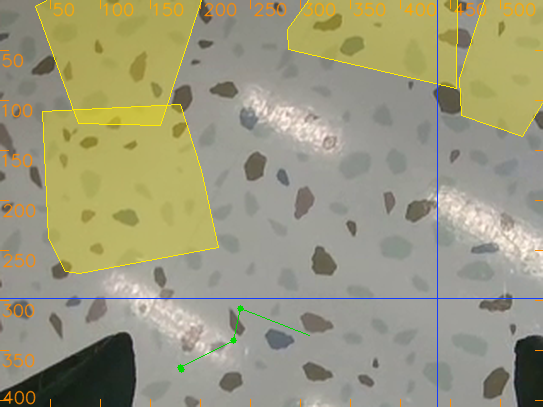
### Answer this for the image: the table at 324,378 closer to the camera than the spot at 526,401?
no

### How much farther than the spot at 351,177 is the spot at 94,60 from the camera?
approximately 6.7 centimeters

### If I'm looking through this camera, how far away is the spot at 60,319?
approximately 47.2 centimeters

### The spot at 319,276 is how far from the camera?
approximately 42.2 centimeters

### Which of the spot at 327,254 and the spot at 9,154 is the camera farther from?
the spot at 9,154

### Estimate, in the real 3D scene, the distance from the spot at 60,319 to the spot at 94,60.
approximately 18.2 centimeters

